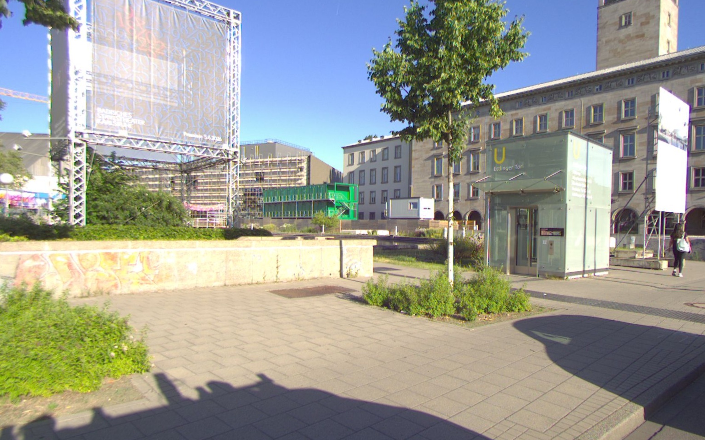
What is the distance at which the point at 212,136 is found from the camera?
16.2 m

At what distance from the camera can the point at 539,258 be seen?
13.6m

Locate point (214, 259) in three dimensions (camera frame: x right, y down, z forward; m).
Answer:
(-2.80, 0.78, 9.37)

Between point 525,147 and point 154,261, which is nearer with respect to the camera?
point 154,261

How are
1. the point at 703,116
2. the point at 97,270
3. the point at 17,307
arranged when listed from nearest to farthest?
the point at 17,307 → the point at 97,270 → the point at 703,116

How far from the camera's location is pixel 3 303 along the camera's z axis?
4.73 m

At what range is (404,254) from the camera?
59.6 feet

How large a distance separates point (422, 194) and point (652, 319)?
70.1 m

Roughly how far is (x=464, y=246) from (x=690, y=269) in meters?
8.47

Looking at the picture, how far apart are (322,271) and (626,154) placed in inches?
2097

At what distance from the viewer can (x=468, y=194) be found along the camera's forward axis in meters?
69.5

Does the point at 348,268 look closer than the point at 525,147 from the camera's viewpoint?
Yes

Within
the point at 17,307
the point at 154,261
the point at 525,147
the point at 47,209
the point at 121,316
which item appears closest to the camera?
the point at 17,307

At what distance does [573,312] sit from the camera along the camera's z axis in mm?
7657

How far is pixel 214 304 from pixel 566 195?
34.3 ft

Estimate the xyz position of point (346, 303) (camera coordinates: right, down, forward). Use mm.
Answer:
(-96, 1388, 7815)

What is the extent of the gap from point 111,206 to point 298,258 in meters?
7.61

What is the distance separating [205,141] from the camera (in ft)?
52.7

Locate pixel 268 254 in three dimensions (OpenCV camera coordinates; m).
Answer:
(-1.85, 0.73, 10.18)

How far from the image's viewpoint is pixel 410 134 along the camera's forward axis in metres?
8.67

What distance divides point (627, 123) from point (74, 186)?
2236 inches

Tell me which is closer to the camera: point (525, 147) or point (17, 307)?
point (17, 307)

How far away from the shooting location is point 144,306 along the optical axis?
7.06 meters
